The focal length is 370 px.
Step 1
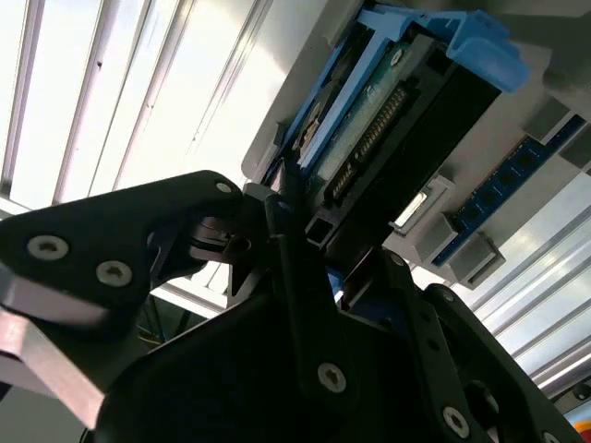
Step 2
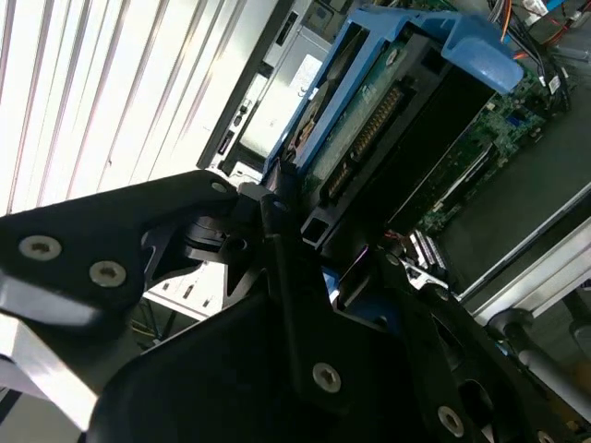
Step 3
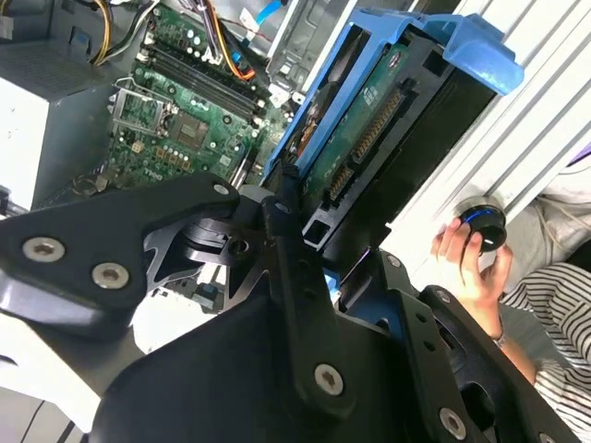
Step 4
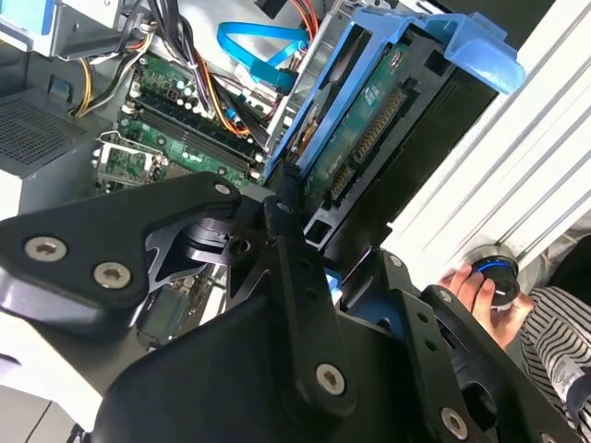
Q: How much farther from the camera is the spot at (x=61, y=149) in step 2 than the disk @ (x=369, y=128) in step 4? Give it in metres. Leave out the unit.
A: 0.42
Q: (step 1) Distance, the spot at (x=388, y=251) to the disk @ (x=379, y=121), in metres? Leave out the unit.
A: 0.04
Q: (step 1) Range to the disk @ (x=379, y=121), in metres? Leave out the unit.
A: 0.11
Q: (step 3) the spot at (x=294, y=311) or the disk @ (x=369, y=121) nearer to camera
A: spot at (x=294, y=311)
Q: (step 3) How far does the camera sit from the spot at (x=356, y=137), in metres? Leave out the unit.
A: 0.12
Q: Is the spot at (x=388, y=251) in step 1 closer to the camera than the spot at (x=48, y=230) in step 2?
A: No.
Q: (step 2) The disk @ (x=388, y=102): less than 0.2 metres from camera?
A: Yes.
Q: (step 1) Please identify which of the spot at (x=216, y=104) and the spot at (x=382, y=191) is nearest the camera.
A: spot at (x=382, y=191)
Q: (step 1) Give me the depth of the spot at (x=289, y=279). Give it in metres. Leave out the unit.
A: 0.08
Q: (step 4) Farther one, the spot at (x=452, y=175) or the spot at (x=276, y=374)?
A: spot at (x=452, y=175)
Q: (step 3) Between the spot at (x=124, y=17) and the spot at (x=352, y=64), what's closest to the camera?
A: spot at (x=352, y=64)
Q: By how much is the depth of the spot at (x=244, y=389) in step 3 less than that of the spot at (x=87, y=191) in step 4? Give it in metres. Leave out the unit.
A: 0.38
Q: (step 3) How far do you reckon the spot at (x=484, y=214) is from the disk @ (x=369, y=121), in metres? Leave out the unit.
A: 0.43
